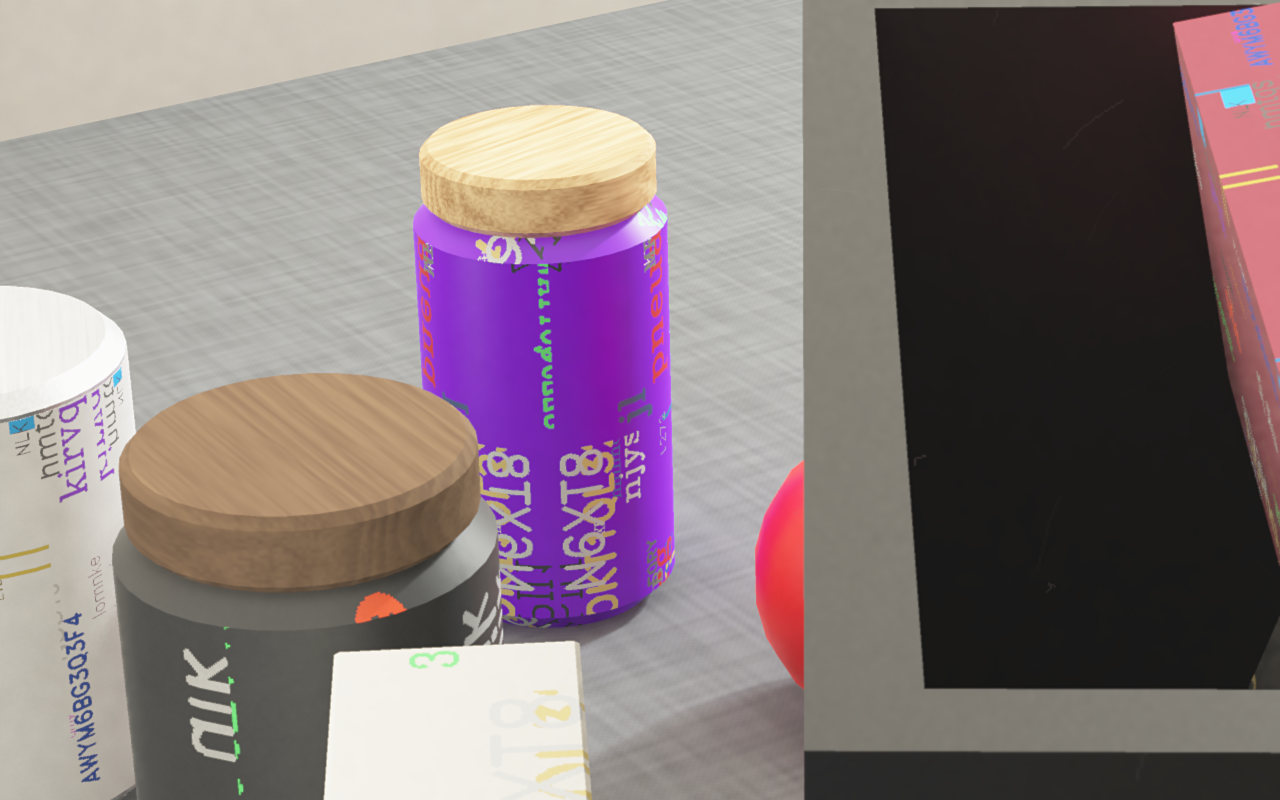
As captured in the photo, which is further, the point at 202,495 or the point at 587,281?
the point at 587,281

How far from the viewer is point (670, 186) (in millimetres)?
1083

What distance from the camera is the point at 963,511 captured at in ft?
1.87

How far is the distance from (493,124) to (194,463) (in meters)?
0.23

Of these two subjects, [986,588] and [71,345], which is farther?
[71,345]

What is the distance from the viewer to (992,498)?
1.865 feet

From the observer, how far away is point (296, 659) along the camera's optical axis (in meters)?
0.54

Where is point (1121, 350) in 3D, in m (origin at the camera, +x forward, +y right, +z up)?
(0.555, 0.087, 0.009)

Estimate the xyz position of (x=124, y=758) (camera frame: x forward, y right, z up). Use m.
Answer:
(0.710, -0.119, -0.083)

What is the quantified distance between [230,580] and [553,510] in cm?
23.3

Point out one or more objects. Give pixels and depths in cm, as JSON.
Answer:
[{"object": "jar", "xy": [288, 569], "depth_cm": 54.0}]

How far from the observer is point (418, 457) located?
55.8 centimetres

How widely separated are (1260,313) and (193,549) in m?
0.21

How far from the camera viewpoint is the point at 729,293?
3.253 feet

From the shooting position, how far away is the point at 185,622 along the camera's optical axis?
0.55 m

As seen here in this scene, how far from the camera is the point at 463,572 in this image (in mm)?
558

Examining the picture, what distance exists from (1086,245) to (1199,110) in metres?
0.07

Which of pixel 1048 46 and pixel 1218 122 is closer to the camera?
pixel 1218 122
